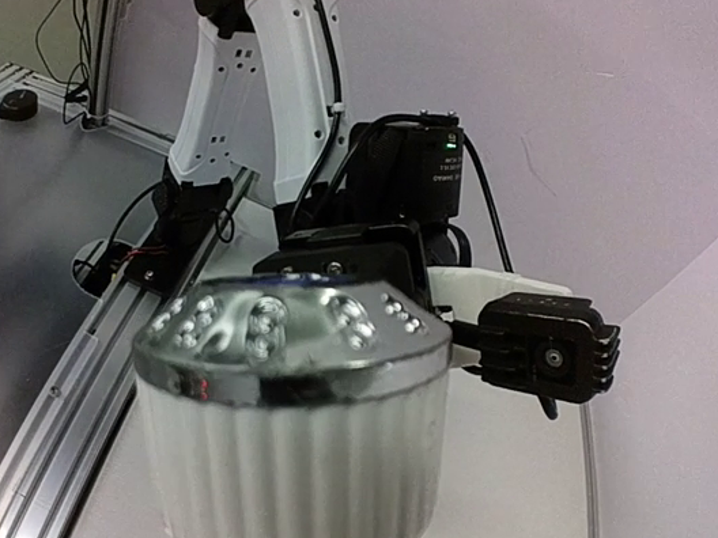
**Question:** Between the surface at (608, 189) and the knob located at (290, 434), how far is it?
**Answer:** 0.764 metres.

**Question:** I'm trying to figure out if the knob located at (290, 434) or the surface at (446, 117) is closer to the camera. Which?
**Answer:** The knob located at (290, 434).

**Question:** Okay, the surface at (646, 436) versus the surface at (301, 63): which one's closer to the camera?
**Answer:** The surface at (301, 63).

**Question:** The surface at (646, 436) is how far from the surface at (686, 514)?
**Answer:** 0.171 metres.

